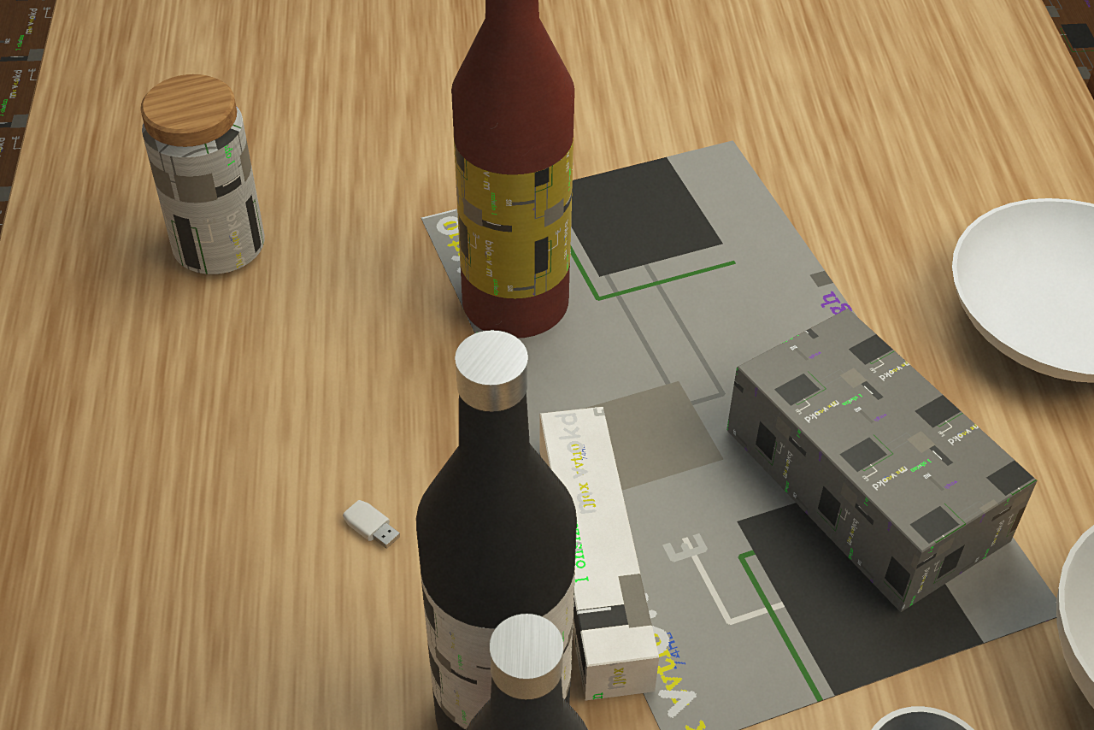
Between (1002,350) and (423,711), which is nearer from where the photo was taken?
(423,711)

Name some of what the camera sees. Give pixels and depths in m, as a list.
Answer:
- jar (202, 173): 0.980 m

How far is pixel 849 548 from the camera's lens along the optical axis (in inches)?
35.17

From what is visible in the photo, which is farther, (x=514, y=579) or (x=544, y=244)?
(x=544, y=244)

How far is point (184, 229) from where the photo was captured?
1020 mm

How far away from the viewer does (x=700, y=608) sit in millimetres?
875

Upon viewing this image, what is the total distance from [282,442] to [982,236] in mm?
511

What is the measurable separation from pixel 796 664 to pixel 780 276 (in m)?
0.32

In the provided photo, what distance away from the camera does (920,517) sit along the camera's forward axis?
0.84 m

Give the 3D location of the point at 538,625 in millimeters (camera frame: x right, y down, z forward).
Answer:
(-3, 107, 602)

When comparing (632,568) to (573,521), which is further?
(632,568)

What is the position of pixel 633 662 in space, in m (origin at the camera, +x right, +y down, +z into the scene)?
(0.048, 0.164, 0.808)

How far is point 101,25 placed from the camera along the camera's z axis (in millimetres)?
1254

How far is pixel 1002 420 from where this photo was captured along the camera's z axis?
0.97m

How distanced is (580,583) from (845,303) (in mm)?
327

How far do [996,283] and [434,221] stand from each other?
41.1cm

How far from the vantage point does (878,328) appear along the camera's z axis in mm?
1028

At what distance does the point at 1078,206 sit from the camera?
1.05m
